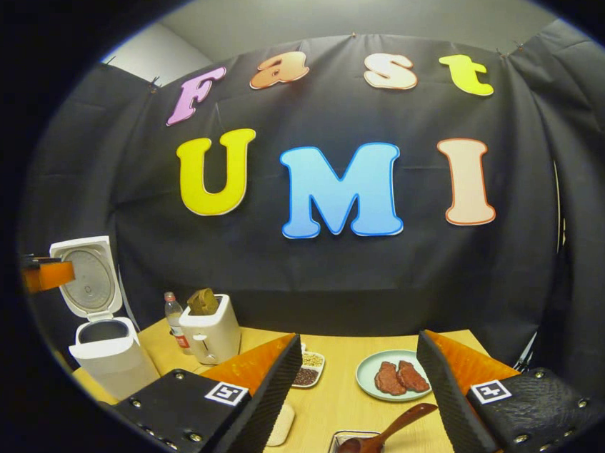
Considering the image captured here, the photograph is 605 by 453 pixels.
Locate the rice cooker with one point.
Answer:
[104,349]

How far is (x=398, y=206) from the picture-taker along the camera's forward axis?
1.941 feet

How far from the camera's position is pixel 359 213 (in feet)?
2.028

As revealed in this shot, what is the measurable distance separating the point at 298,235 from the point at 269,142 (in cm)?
34.7

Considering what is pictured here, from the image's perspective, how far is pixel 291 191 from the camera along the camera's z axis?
0.667 m

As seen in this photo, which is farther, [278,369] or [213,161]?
[213,161]

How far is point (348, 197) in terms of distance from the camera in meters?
0.625

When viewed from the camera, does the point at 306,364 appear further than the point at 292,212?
No

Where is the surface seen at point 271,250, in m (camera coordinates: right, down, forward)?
(-0.094, 0.081, 0.685)

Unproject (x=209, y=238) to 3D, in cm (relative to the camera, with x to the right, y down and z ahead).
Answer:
(-32.2, 4.1, 74.1)

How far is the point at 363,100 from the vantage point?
2.017 ft

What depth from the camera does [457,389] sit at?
0.163 feet

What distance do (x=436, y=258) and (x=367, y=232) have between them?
218 millimetres

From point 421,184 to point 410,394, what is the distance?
2.002 feet

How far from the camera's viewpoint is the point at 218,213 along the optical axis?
0.720 metres

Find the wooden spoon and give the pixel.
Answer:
(378,439)

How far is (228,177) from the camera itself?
2.323ft

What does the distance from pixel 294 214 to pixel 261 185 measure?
15.0 cm
